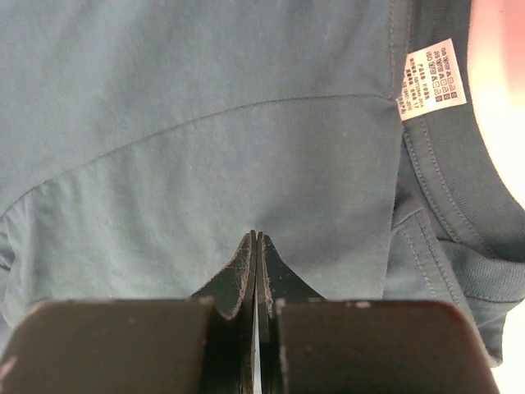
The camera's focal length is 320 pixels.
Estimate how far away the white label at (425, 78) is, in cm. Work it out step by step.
Real size ~ 2.6 cm
Endpoints: (418, 51), (435, 110)
Apparent size = sqrt((435 - 418)**2 + (110 - 51)**2) = 61 px
Distance = focal length * real size / apparent size = 320 * 2.6 / 61 = 13.6 cm
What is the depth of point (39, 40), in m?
0.157
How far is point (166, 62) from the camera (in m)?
0.151
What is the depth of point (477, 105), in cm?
13.7
